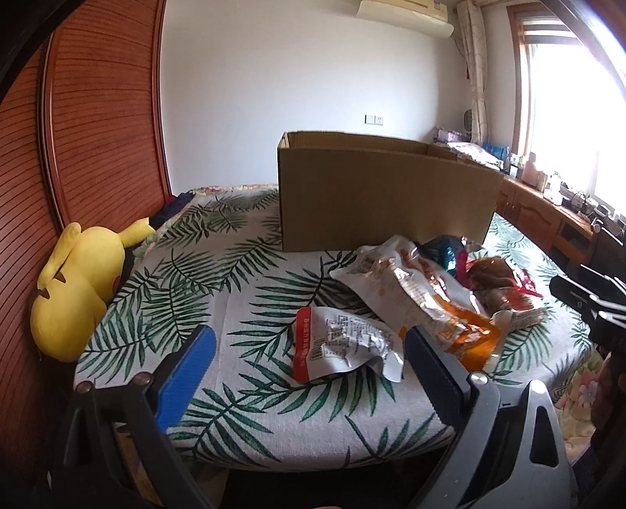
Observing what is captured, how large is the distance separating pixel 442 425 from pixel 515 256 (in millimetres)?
325

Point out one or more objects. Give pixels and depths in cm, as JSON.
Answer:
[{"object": "crinkled white-and-red packet", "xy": [344, 345], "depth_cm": 15.5}, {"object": "open cardboard box", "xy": [384, 196], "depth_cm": 24.7}, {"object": "leaf-print bedspread", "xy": [250, 313], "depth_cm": 20.1}]

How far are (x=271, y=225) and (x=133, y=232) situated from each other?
0.448 metres

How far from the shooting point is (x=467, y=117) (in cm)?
166.3

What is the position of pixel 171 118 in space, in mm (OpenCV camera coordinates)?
(-1235, -1252, 1592)

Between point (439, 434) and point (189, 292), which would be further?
point (189, 292)

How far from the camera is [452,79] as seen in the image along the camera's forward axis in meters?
1.516

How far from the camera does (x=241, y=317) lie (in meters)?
0.197

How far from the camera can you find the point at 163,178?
1.012m

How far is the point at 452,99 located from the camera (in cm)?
164.3

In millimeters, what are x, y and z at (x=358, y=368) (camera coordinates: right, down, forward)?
(34, 78, 158)

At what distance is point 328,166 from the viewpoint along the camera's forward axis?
0.733ft

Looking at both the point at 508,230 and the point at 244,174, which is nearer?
the point at 508,230

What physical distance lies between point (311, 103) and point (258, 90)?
45.8 centimetres

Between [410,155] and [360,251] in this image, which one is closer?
[410,155]

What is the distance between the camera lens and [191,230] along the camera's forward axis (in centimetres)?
33.2

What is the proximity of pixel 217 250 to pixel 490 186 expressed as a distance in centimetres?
36.8

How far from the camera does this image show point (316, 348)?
15.9 cm
